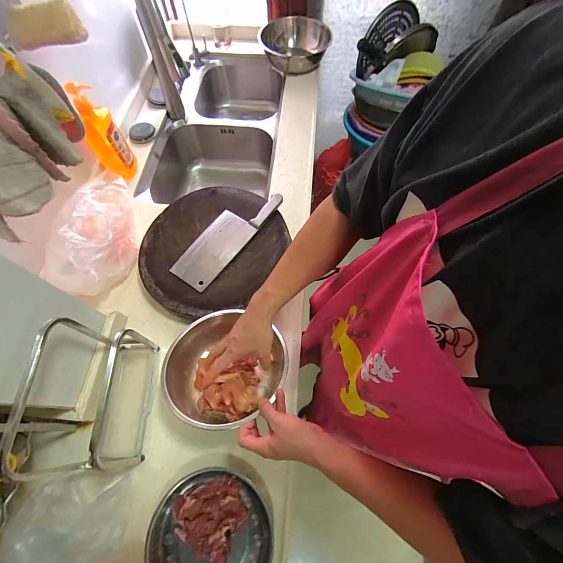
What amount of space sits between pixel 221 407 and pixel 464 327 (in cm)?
46.3

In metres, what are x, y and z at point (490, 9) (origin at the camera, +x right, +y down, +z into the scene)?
(0.799, -1.037, 1.123)

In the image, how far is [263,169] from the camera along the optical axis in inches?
43.65

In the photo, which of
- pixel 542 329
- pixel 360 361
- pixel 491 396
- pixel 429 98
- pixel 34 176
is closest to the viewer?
pixel 542 329

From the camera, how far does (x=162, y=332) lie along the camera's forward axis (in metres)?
0.684

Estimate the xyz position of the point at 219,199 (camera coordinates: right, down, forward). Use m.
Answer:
(-0.161, -0.214, 0.764)

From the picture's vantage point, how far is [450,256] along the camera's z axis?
0.223 m

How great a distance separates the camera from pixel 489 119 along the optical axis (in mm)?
214

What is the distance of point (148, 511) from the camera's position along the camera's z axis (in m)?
0.529

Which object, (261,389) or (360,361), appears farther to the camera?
(261,389)

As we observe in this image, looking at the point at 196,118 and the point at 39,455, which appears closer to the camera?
the point at 39,455

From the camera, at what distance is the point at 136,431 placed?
570 mm

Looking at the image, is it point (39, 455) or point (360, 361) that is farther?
point (39, 455)

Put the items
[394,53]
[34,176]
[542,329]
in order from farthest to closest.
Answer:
[394,53]
[34,176]
[542,329]

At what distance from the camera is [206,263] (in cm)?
68.9

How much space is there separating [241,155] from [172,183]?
0.932 ft

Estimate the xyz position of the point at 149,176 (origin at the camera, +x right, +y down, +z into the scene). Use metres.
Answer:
(-0.414, -0.330, 0.923)

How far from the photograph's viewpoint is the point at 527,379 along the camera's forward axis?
0.191 m

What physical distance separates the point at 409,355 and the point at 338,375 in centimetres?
22.2

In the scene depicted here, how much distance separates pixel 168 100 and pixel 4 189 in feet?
2.234

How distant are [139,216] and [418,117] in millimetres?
756

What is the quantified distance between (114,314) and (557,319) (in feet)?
2.309

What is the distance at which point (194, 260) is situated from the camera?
2.260 ft
